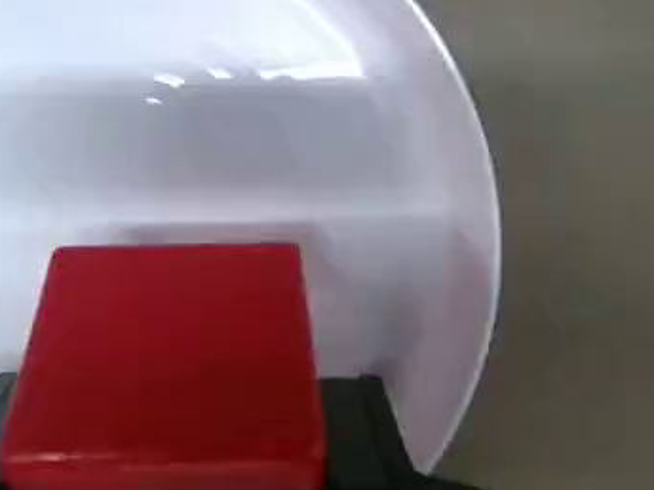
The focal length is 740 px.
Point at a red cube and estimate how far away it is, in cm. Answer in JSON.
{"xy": [164, 451], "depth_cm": 10.7}
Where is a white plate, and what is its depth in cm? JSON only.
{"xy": [80, 42], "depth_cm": 18.0}
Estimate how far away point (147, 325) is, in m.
0.128
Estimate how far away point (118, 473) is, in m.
0.105
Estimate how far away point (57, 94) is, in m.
0.182
